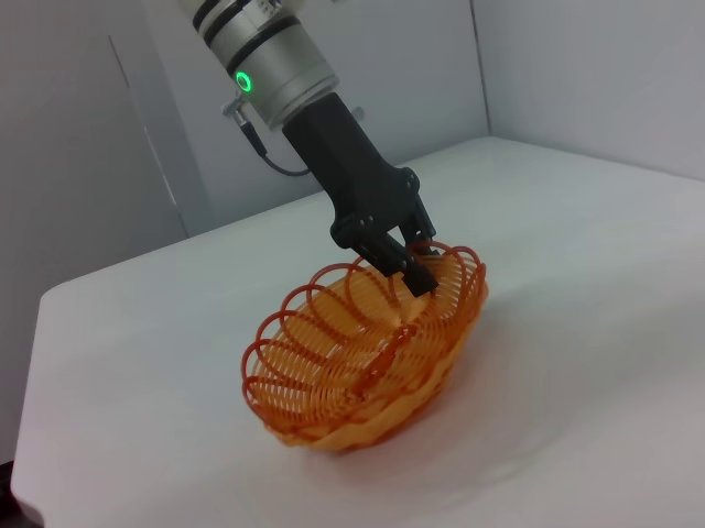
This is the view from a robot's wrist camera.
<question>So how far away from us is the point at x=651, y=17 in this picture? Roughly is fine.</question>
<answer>I'd say 58 cm.</answer>
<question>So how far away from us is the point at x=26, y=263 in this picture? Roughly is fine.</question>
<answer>I'd say 99 cm.</answer>
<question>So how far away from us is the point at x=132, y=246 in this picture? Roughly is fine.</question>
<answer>I'd say 103 cm.</answer>
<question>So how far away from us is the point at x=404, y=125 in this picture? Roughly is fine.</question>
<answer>I'd say 87 cm.</answer>
